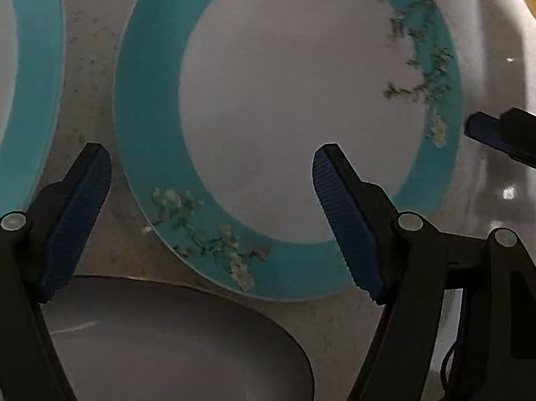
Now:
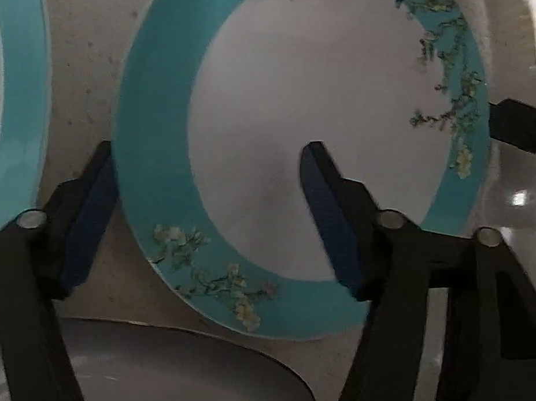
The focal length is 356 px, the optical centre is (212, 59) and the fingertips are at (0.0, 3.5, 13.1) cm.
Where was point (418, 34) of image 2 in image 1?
[388, 13]
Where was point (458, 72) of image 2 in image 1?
[428, 48]
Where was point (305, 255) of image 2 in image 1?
[295, 221]
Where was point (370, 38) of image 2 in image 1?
[343, 18]
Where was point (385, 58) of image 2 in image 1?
[357, 35]
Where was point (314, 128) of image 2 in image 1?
[297, 104]
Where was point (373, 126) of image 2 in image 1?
[349, 97]
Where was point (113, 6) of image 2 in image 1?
out of view
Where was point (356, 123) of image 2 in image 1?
[334, 96]
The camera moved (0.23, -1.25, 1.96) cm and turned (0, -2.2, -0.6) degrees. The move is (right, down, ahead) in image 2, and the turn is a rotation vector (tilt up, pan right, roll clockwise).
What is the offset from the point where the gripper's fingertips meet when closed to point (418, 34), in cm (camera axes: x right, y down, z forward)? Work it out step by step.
Match in image 1: (388, 13)
Lens distortion: large, but it mostly cancels out here
Without the rotation = (388, 13) rotated by (0, 2.2, 0.6) degrees = (406, 14)
Shift in y = 14 − 34 = -20 px
Pixels from centre = 14 − 59 = -45 px
Depth = (focal length × move down − pixels from centre × move ahead) ÷ shift = (356 × (-1.25) − (-45) × 1.96) ÷ (-20) = (-445 − (-88.2)) ÷ (-20) = -356.8 ÷ (-20) = 17.8 cm
Right of the camera ≈ 11.7 cm
Down from the camera ≈ -1.4 cm
From the fingertips = (right, down, depth) − fingertips = (11.7, -1.4, 17.8) − (0.0, 3.5, 13.1) = (11.7, -4.9, 4.7) cm
Between the fingers? no
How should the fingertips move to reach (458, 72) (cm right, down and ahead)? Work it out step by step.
Match in image 1: (428, 48)
Lens distortion: too large to triangulate
Depth by eye ≈ 17.9 cm
Right of the camera ≈ 14.9 cm
Down from the camera ≈ 0.8 cm
From the fingertips = (right, down, depth) − fingertips = (14.9, 0.8, 17.9) − (0.0, 3.5, 13.1) = (14.9, -2.7, 4.8) cm
Between the fingers? no
